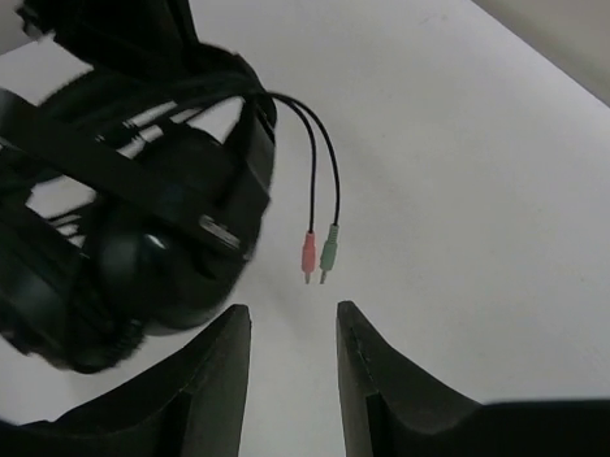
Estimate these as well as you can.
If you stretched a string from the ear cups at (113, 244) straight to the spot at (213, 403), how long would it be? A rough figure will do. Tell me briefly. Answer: Around 5 in.
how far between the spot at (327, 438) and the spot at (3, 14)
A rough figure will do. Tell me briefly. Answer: About 29 in apart.
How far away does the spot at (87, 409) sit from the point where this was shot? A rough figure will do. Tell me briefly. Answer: I'd say 3 in.
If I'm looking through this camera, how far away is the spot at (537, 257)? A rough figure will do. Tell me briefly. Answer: Roughly 18 in from the viewpoint.
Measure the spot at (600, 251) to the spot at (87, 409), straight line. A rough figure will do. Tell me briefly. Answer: Straight line: 18 in.
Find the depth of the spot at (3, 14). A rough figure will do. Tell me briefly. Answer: 29 in, roughly.
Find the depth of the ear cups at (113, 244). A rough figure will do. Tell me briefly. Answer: I'd estimate 8 in.
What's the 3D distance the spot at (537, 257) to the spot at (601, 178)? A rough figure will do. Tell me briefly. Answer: About 4 in.
